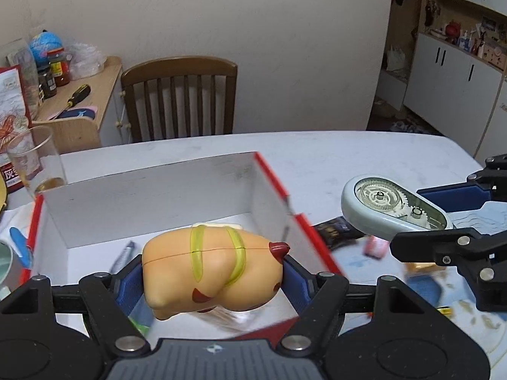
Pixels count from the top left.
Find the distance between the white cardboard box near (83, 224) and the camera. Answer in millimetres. 345 mm
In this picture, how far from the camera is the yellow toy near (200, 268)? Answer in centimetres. 12.0 cm
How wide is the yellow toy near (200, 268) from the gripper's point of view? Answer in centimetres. 3.8 cm
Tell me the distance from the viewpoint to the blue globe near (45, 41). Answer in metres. 0.776 m
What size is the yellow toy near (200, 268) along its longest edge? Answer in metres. 0.066 m
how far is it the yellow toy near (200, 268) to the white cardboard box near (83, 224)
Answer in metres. 0.281 m
